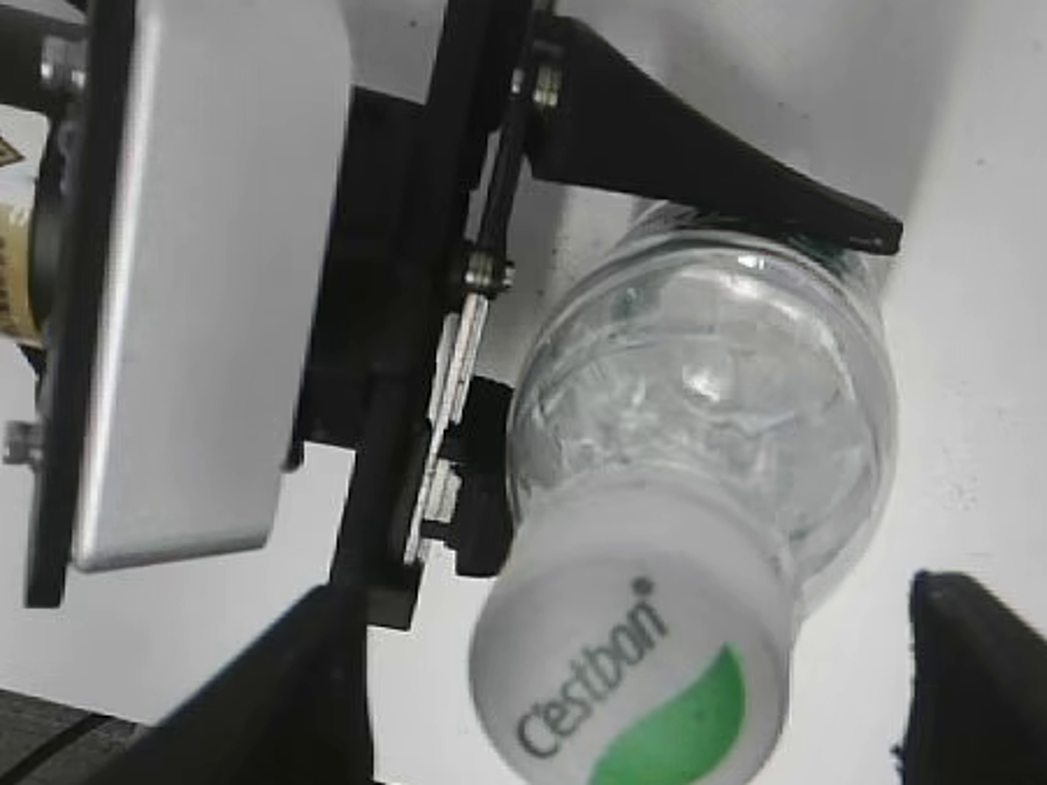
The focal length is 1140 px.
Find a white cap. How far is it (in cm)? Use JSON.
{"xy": [632, 642], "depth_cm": 10.5}
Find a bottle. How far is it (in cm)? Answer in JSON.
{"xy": [699, 444], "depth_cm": 15.1}
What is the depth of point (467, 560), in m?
0.22
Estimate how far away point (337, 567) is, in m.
0.23
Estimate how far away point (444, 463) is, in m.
0.22
